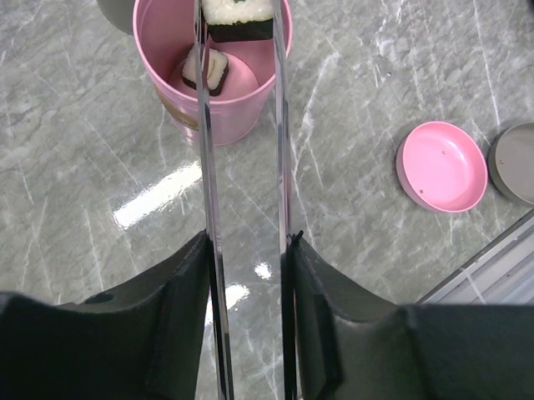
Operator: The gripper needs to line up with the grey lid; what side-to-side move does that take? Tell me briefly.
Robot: 0.325 m to the right, approximately.
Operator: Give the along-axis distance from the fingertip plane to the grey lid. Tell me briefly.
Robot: About 0.241 m along the axis.
